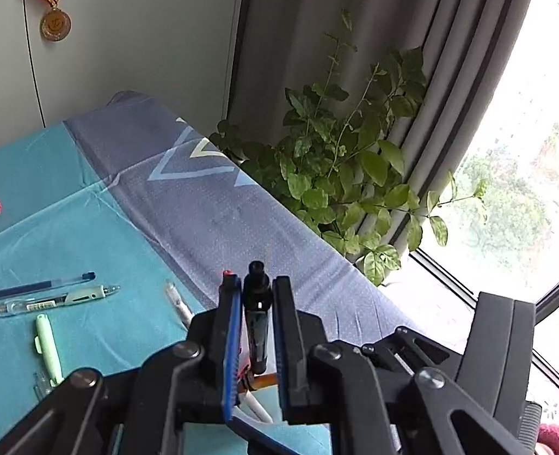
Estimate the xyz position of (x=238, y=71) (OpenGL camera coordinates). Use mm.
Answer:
(-122, 470, -930)

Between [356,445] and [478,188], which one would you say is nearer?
[356,445]

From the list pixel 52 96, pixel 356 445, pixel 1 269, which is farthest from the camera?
pixel 52 96

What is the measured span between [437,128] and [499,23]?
26.9 cm

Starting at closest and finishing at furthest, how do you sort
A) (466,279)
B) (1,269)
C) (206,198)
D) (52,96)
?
1. (1,269)
2. (206,198)
3. (52,96)
4. (466,279)

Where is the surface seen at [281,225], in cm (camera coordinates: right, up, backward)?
(0.2, 0.2, -36.7)

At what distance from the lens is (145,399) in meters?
0.062

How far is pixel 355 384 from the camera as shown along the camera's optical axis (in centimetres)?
7.0

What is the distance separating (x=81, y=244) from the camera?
295 mm

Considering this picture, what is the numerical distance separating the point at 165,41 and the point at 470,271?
1145 millimetres

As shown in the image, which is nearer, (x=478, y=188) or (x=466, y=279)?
(x=478, y=188)

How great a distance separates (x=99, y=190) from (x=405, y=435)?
0.374 metres

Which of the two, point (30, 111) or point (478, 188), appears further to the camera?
point (478, 188)

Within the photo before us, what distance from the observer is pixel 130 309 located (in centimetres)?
26.7

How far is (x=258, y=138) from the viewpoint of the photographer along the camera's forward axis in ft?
3.374

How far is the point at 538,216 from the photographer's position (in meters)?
0.732

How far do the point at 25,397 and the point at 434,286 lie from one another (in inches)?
46.08

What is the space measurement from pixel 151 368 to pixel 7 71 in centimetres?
66.6

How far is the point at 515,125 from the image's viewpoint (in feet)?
2.078

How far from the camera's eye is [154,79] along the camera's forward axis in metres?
0.708

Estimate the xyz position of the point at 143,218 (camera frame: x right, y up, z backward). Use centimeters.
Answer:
(-14.4, 0.8, -33.6)

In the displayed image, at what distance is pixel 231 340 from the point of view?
3.50 inches

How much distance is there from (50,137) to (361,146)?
1.864 ft
